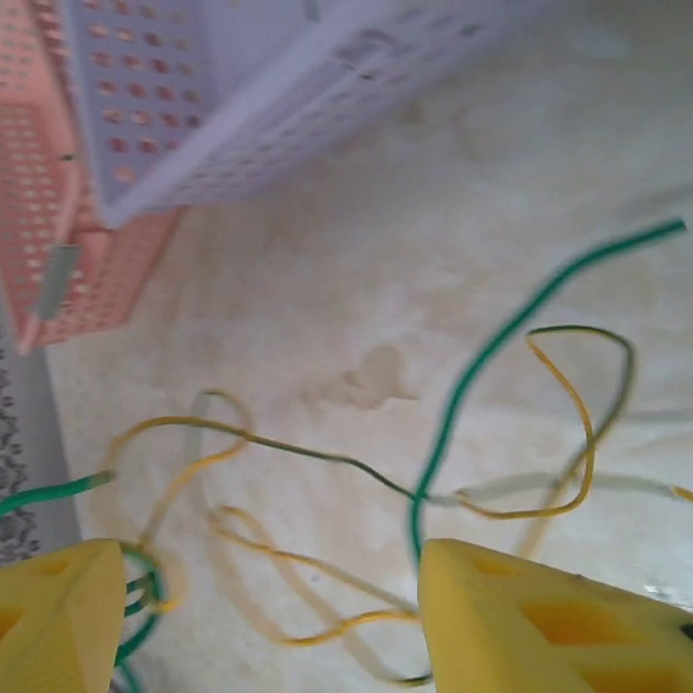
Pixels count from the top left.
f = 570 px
Q: What horizontal-and-vertical displacement aligns the gripper with the perforated lilac plastic basket near (205, 97), in m?
A: Move 0.034 m to the left and 0.064 m up to align with the perforated lilac plastic basket near (205, 97).
Q: how much further does the gripper need to advance to be level with the perforated lilac plastic basket near (205, 97)
(Unit: m)
A: About 0.270 m along the axis.
